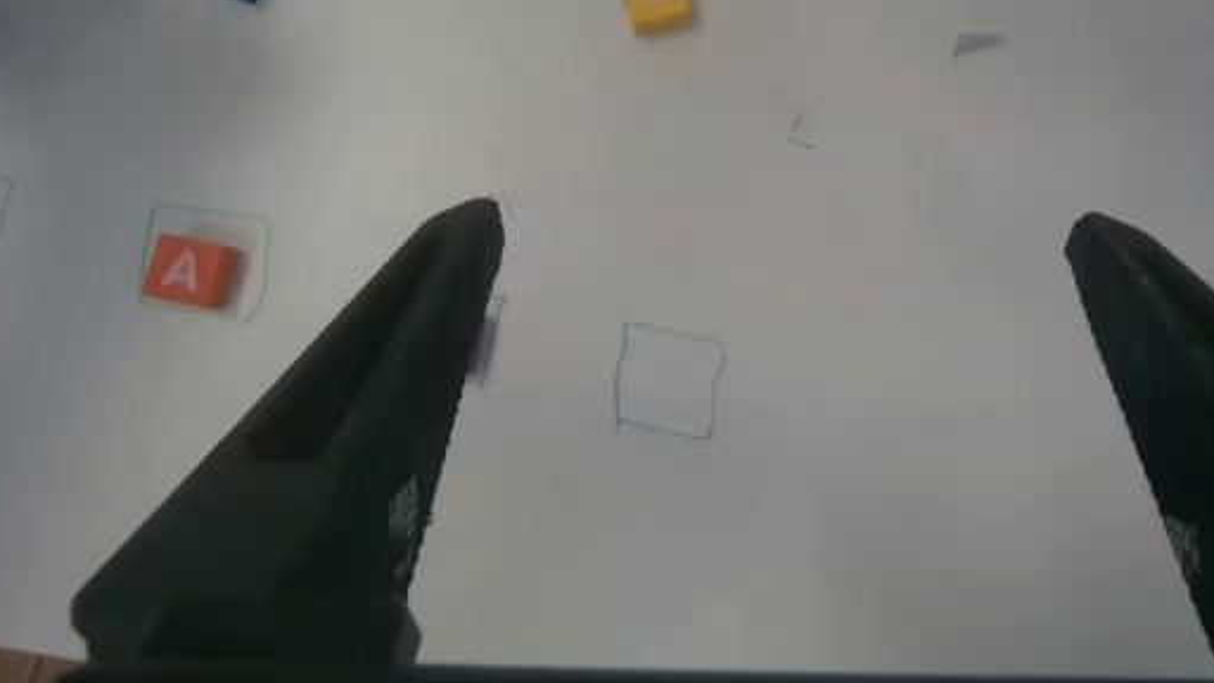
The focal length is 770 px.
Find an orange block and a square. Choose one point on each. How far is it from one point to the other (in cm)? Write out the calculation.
Orange block: pixel (190, 276), depth ≈ 34.7 cm
Square: pixel (669, 366), depth ≈ 37.1 cm
Difference in the image plane ≈ 22.1 cm
Depth difference = 37.1 − 34.7 = 2.4 cm
Straight-line distance = √(difference in the image plane² + depth difference²) = √(22.1² + 2.4²) = 22.2 cm
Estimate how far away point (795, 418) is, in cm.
37.1
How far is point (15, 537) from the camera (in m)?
0.343
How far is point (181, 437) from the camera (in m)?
0.353
